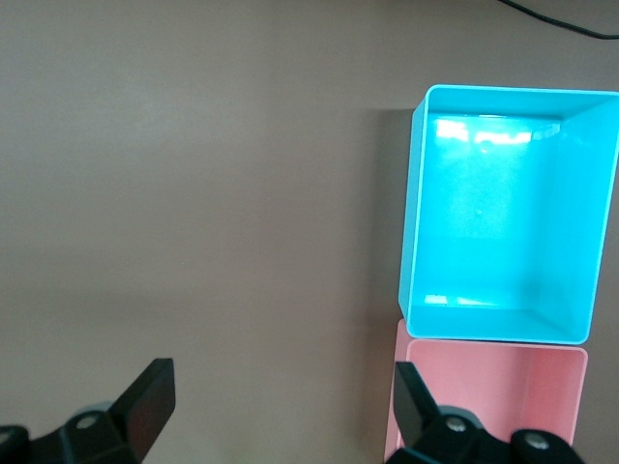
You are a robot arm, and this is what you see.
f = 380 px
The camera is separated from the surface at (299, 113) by 55.1 cm.
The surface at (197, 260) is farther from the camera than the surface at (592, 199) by 10.3 cm.
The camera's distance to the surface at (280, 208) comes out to 57.2 cm.
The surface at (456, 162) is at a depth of 55.9 cm.
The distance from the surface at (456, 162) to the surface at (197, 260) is 42.3 cm.
